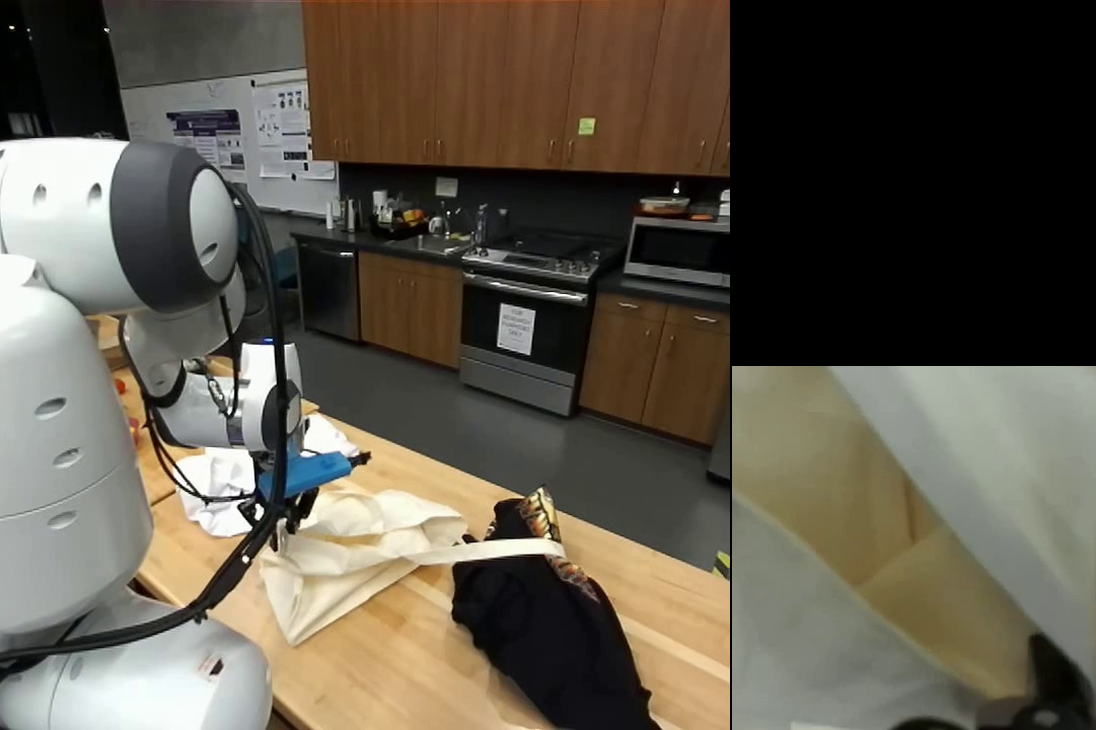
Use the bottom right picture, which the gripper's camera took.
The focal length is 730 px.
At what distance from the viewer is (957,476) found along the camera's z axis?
160 millimetres

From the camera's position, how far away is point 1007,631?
17.6 cm

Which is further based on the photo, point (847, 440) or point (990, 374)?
point (847, 440)

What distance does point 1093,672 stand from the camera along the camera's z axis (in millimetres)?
151

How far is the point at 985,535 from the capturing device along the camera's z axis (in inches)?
6.30

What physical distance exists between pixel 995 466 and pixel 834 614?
54mm

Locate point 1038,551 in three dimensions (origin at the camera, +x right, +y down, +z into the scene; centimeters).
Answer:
(2.7, 0.1, 15.7)

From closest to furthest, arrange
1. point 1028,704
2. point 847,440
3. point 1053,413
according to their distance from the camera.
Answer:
point 1028,704 → point 1053,413 → point 847,440

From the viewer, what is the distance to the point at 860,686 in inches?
6.92

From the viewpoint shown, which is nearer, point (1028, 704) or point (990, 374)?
point (1028, 704)

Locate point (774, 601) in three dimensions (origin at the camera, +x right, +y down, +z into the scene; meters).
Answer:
(-0.035, 0.014, 0.192)

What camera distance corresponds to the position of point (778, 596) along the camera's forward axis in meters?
0.19

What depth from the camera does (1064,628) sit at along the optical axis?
15.6 cm

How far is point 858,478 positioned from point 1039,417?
0.08m

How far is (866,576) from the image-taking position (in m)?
0.23

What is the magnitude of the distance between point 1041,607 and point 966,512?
0.03 meters

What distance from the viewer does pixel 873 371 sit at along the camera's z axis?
163mm

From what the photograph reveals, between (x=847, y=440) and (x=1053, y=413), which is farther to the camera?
(x=847, y=440)

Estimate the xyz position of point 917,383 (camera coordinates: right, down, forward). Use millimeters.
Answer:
(1, -35, 160)

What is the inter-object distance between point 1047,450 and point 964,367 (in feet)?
0.08

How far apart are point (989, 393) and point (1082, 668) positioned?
0.06 meters

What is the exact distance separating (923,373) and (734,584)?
0.08 metres

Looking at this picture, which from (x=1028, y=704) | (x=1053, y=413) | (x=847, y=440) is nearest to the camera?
(x=1028, y=704)
